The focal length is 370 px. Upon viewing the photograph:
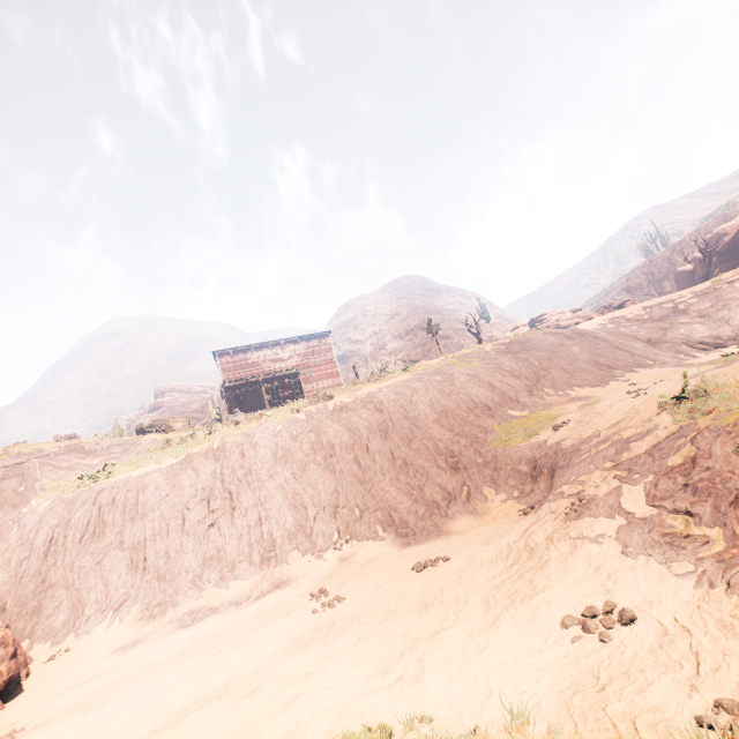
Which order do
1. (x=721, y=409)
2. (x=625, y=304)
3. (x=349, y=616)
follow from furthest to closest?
(x=625, y=304), (x=349, y=616), (x=721, y=409)

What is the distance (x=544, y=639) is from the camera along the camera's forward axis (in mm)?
4242

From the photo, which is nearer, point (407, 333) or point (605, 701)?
point (605, 701)

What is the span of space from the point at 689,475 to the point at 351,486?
9636 mm

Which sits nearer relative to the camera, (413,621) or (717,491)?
(717,491)

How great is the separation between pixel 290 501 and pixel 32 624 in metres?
7.71

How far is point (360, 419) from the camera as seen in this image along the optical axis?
603 inches

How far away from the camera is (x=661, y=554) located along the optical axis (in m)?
4.62

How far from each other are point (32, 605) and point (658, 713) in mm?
15510

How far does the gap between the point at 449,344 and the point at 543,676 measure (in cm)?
4359

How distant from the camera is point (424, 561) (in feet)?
27.3

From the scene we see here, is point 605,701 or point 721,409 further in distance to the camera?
point 721,409

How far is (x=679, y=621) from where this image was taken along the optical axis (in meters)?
3.70

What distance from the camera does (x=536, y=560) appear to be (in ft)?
19.2

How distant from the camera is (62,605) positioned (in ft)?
35.6

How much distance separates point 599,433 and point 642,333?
69.9 ft

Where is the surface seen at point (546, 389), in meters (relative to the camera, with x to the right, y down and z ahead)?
(7.68, 0.88, 16.02)

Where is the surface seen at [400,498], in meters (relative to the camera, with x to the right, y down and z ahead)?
(1.02, 4.29, 12.31)

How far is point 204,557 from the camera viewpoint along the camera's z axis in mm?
11664

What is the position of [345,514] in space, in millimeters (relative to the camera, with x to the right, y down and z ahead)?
(-775, 4743, 12094)

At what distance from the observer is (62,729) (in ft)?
18.6

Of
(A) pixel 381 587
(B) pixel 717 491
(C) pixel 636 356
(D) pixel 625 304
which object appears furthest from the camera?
(D) pixel 625 304

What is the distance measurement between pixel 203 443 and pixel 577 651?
15.3m
